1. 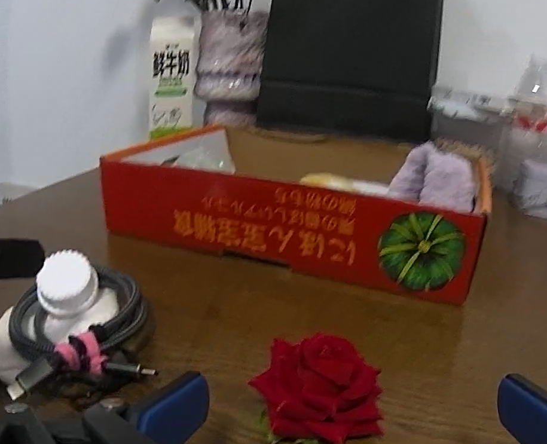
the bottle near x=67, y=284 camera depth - 25 cm
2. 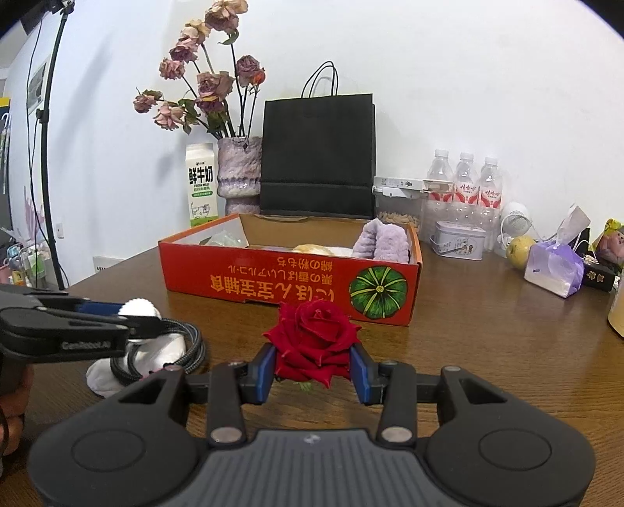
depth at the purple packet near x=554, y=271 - 37 cm
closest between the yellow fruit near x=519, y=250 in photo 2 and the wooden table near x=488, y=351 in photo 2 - the wooden table
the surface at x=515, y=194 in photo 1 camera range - 56 cm
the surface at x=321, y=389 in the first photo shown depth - 17 cm
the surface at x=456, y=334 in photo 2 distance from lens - 28 cm
